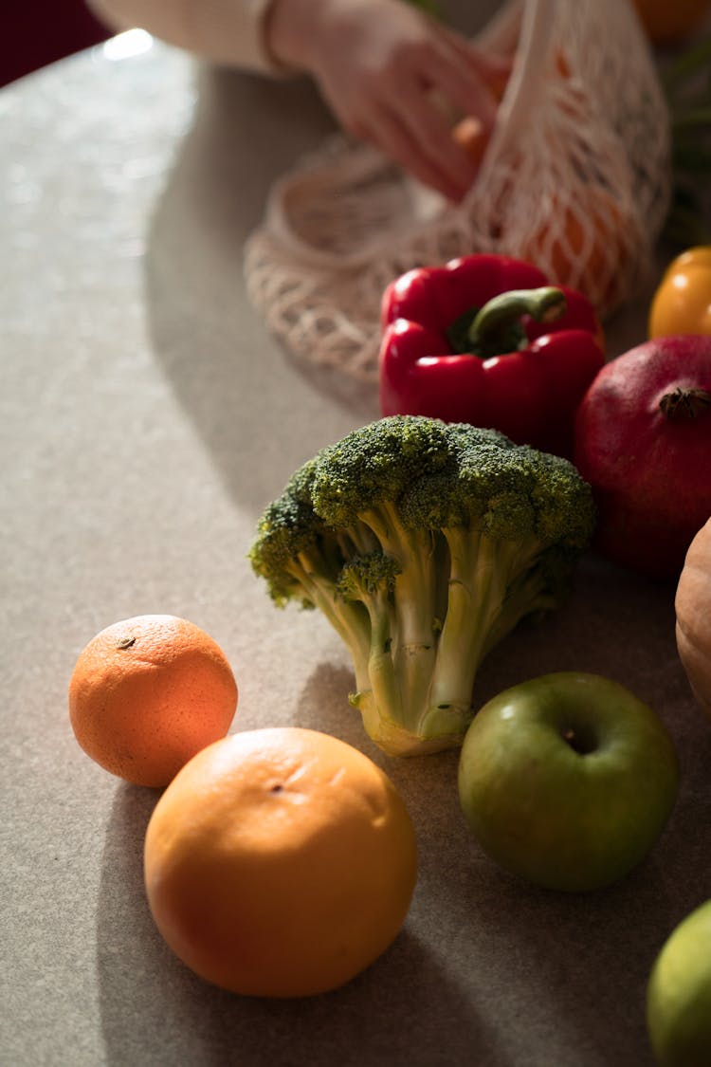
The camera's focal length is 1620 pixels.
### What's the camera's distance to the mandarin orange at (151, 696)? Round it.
0.61 m

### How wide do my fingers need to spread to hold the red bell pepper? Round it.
0.10 m

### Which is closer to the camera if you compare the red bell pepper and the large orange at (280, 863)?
the large orange

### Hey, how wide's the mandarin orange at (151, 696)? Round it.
0.06 m

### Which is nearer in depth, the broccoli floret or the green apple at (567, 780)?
the green apple

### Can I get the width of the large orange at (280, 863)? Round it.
0.09 m

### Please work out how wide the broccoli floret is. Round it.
0.12 m

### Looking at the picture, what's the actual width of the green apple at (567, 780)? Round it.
0.08 m

